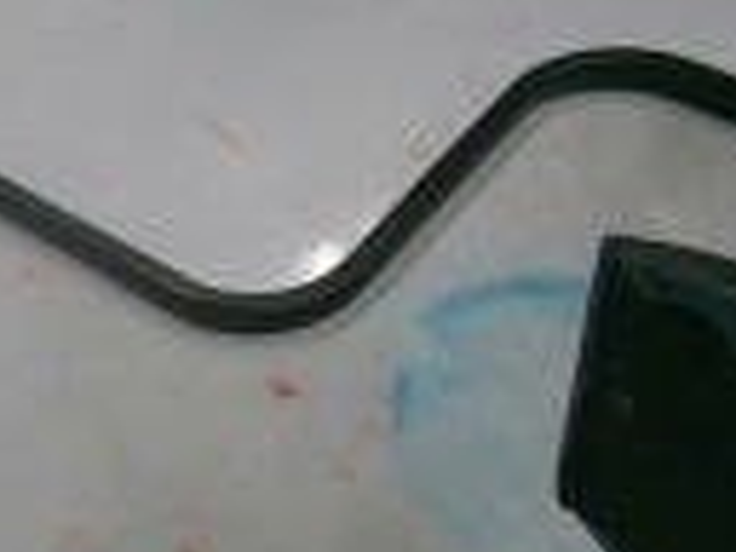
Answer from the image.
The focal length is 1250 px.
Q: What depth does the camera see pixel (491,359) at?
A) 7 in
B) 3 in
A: A)
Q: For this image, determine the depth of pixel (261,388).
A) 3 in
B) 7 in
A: B)
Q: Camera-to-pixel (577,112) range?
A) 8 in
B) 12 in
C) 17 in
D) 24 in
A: A)
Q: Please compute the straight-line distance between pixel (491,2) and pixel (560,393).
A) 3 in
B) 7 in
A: A)
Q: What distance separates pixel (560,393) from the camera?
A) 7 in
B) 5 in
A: A)
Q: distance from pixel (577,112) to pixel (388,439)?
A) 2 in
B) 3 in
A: B)
